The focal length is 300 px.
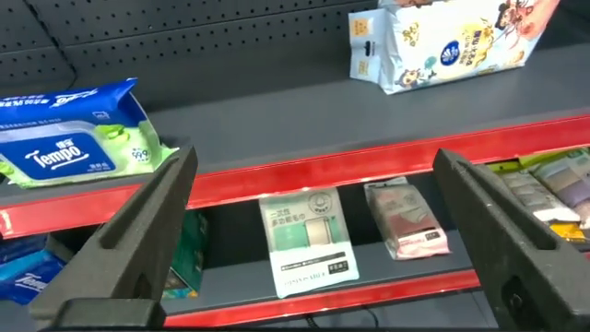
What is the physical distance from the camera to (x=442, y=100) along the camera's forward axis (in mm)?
380

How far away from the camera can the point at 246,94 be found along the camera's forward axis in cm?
43.8

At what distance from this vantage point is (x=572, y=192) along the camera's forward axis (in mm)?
674

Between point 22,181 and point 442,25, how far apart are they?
50.1 cm

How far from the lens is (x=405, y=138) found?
0.335m

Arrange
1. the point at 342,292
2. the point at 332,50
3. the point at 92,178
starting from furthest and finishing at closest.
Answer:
the point at 342,292 → the point at 332,50 → the point at 92,178

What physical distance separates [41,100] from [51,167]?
2.88 inches

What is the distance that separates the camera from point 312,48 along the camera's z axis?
0.516 m

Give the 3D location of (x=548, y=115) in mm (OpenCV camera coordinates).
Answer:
(278, -60, 337)

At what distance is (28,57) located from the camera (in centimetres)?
52.1

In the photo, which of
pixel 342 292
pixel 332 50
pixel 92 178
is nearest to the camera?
pixel 92 178

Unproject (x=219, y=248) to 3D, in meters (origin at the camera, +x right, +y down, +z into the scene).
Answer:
(-0.175, 0.179, 0.696)

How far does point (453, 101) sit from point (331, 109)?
14.9cm

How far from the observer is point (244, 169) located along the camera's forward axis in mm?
335

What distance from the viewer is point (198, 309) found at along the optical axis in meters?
0.608

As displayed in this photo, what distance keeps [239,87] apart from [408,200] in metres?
0.472

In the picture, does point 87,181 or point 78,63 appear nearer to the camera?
point 87,181

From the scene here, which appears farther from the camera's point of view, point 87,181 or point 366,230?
point 366,230

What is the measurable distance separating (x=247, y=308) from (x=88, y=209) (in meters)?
0.376

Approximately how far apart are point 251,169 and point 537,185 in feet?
2.363

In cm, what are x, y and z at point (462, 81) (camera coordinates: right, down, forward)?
(22.1, -11.8, 40.4)

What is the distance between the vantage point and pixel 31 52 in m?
0.514
